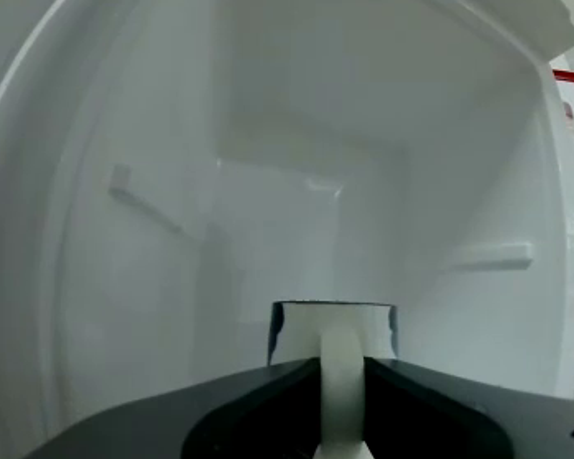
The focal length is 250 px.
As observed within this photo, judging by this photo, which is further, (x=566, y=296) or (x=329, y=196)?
(x=329, y=196)

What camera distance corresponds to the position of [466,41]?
0.120m

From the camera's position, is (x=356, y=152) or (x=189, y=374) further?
(x=356, y=152)

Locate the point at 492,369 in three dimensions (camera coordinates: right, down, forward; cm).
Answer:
(14.0, 10.0, 12.1)

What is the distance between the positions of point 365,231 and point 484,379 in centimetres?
16.9

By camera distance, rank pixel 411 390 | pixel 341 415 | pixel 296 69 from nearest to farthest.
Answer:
pixel 411 390 → pixel 341 415 → pixel 296 69

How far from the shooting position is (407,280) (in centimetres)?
22.6

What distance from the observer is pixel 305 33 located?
152 millimetres

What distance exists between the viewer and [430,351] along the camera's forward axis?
183mm

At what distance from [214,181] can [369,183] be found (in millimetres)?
152

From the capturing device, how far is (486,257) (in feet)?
0.475

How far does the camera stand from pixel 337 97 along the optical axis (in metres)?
0.209

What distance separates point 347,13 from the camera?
0.130 metres

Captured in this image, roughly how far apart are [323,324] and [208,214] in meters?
0.153

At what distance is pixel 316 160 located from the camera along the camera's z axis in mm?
243

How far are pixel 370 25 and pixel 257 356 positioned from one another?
271 mm

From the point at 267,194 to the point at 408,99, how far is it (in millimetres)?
156

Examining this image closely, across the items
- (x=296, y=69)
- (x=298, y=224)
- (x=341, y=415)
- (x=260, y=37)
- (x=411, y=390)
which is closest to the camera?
(x=411, y=390)

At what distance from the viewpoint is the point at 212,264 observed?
0.214 m

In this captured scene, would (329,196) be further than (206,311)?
Yes

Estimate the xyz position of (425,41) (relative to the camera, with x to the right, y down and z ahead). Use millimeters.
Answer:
(89, -134, 133)

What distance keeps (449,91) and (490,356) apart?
0.215 m

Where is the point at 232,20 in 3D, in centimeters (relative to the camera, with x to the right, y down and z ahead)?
(-4.2, -13.9, 14.3)
